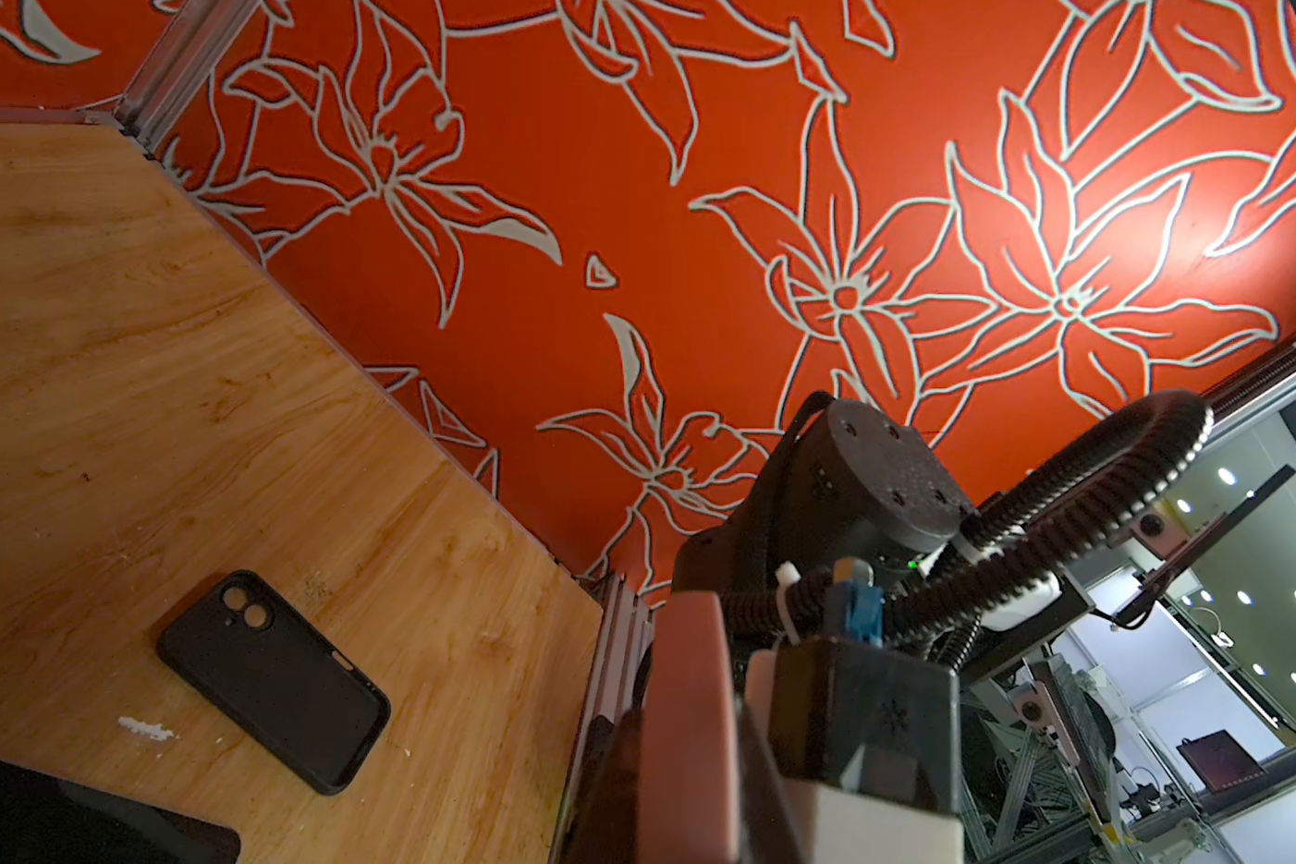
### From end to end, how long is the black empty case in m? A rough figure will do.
Approximately 0.15 metres.

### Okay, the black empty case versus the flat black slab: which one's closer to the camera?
The flat black slab is closest.

